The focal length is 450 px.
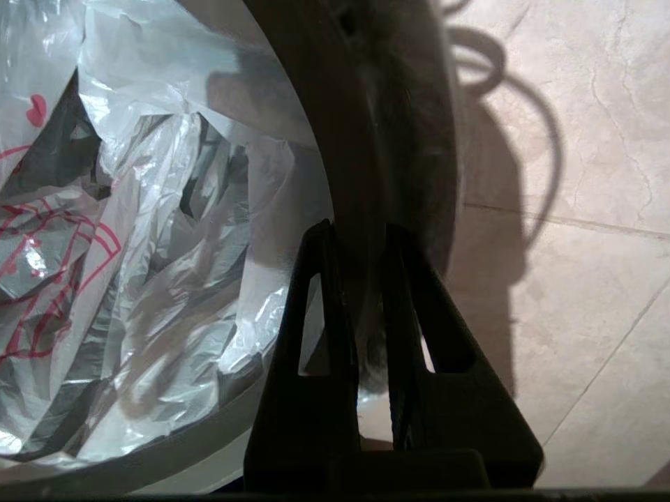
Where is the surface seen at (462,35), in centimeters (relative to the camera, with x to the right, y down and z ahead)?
(9.2, -15.6, 32.7)

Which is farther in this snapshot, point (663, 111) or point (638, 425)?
point (638, 425)

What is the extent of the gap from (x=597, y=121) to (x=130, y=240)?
0.35m

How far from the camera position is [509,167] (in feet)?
1.26

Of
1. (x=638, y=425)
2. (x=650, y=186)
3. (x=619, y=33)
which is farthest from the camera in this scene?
(x=638, y=425)

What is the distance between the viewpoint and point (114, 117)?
0.22 meters

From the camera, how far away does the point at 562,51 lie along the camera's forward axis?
0.33 m

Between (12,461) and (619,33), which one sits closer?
(12,461)

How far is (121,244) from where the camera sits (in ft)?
0.71

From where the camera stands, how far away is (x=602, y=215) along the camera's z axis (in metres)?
0.40

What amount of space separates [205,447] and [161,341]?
1.74 inches

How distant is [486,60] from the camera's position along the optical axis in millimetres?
336

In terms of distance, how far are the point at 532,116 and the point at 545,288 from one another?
0.602 feet

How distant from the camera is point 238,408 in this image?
16.4cm

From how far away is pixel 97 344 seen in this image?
188 millimetres

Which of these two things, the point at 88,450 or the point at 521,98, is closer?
the point at 88,450

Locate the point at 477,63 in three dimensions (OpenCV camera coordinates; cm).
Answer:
(10.5, -14.0, 33.8)

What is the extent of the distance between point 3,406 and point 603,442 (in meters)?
0.67

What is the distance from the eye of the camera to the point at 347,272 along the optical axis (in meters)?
0.12

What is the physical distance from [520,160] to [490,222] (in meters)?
0.06

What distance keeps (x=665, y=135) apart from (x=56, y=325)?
1.432 feet

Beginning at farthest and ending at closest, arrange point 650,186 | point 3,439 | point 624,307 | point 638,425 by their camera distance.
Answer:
1. point 638,425
2. point 624,307
3. point 650,186
4. point 3,439

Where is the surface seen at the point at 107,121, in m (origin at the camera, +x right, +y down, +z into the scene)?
(-0.114, -0.064, 0.219)
